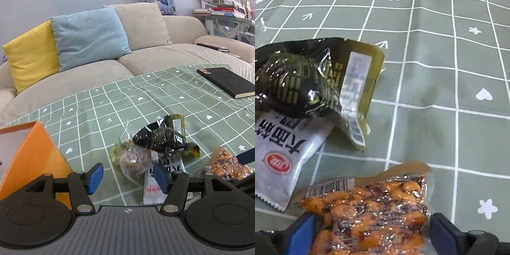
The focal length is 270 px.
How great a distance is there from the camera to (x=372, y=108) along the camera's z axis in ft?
0.68

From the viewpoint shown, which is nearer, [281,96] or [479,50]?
[281,96]

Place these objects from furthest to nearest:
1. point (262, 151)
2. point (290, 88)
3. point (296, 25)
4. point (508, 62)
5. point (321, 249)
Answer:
point (296, 25), point (508, 62), point (262, 151), point (290, 88), point (321, 249)

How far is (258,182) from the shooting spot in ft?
0.56

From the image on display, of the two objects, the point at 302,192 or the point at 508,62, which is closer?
the point at 302,192

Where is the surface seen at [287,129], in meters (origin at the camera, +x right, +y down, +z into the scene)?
(-0.065, 0.001, 0.183)

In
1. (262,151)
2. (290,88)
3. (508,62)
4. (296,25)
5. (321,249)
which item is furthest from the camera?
(296,25)

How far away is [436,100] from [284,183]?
12.8cm

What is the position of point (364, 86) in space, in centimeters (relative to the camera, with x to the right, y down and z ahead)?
(-1.2, -2.7, 18.0)

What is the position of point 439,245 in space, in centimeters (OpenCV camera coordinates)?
(2.5, 5.1, 11.3)

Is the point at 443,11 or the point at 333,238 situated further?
the point at 443,11

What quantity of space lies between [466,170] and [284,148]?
0.401 ft

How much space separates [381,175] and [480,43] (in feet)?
0.61

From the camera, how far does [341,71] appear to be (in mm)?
176

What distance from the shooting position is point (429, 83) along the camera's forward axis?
22.4cm

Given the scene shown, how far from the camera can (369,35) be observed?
26.5cm

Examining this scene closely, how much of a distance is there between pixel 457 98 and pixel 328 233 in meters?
0.15

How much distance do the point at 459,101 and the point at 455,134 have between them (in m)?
0.03

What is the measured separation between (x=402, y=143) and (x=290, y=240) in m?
0.11

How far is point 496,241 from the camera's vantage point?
0.08m

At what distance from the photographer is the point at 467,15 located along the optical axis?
0.956 ft

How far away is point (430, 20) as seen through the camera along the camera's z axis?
0.28 metres

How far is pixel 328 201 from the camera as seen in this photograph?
135 millimetres
